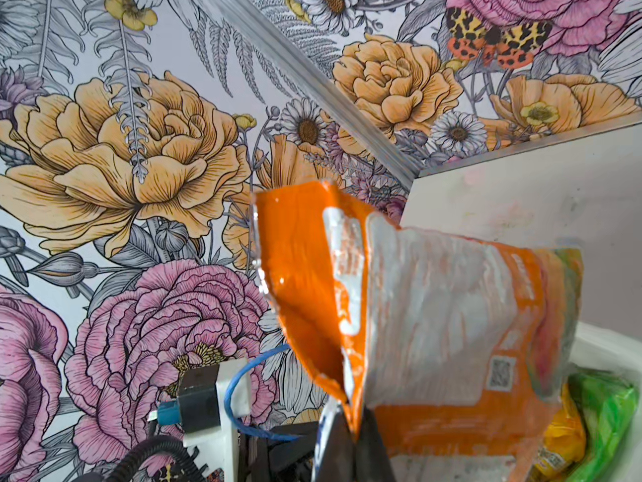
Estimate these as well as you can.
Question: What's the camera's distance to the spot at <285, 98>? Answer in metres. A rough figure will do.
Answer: Around 0.73 m.

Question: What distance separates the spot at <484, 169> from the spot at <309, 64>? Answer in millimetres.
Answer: Around 434 mm.

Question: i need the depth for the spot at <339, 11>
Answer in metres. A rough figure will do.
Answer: Around 0.59 m.

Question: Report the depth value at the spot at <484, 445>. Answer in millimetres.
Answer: Around 100 mm.

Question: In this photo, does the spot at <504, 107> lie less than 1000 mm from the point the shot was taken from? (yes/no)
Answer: Yes.

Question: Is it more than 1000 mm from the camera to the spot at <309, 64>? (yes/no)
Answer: No.

